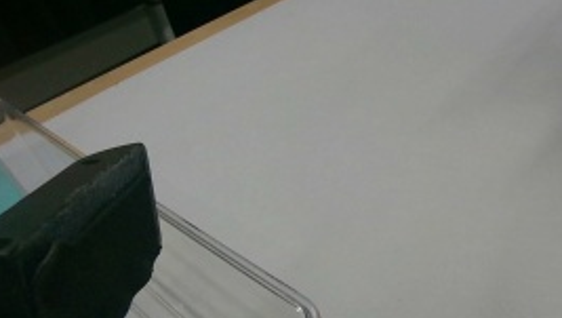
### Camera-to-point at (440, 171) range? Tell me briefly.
Close to 249 mm.

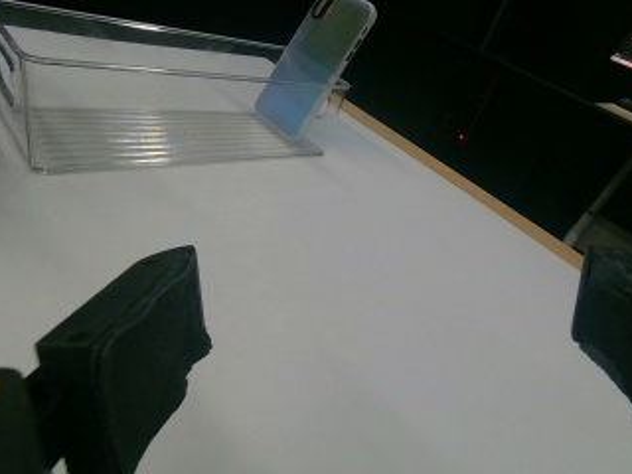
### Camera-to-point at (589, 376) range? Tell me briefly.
Close to 276 mm.

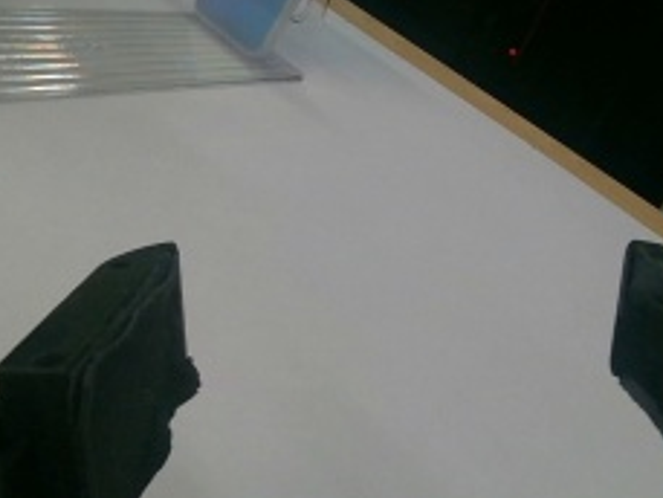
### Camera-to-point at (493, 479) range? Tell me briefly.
Close to 214 mm.

